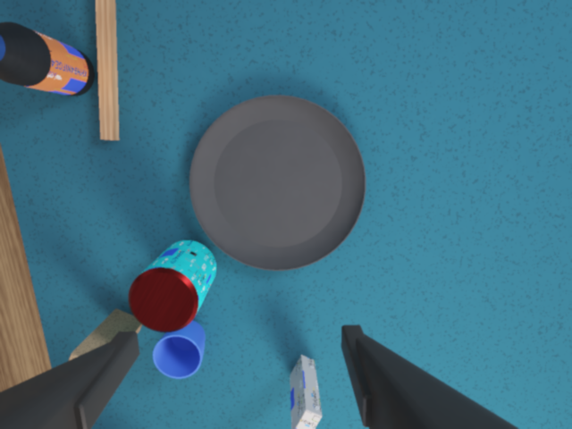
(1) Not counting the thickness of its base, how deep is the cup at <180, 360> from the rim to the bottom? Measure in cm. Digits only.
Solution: 5
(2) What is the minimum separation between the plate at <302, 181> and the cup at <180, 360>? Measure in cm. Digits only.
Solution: 11
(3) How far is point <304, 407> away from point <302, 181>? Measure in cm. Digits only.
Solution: 27
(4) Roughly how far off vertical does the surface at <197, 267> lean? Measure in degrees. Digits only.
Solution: 0
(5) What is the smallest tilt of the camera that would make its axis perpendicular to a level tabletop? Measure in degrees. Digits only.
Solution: 12
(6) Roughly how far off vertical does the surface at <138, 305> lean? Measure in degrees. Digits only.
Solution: 90
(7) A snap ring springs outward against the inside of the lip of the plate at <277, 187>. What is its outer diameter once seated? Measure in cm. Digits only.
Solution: 22
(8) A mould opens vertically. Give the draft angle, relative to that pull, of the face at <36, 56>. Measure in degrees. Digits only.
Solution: 28
